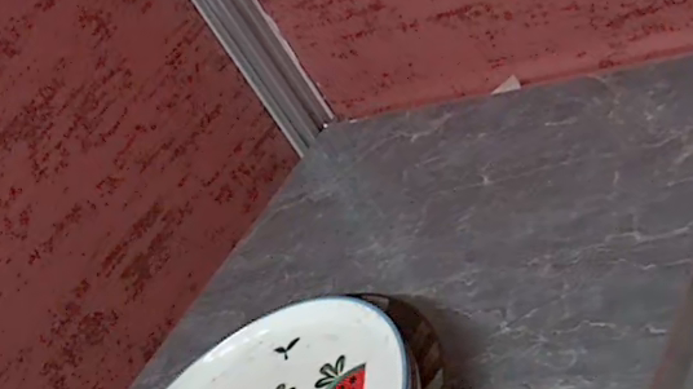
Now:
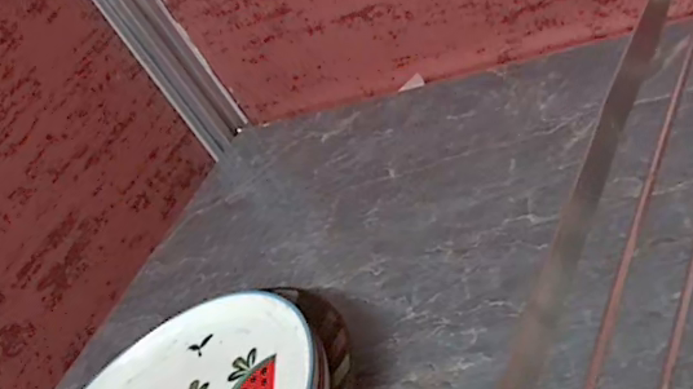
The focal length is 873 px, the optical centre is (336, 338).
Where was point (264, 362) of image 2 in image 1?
[353, 371]
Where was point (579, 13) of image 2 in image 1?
[691, 19]
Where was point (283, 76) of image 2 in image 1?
[373, 73]
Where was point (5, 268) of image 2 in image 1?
[91, 256]
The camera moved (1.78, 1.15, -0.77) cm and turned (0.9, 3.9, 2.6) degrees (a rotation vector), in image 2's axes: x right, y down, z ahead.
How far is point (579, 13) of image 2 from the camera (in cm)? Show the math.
In image 1: (691, 19)
Lens distortion: small, but non-square pixels can throw off triangulation
Estimated depth ≈ 57.7 cm
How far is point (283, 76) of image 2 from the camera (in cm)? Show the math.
In image 1: (373, 73)
Lens distortion: small, but non-square pixels can throw off triangulation
Estimated depth ≈ 77.2 cm
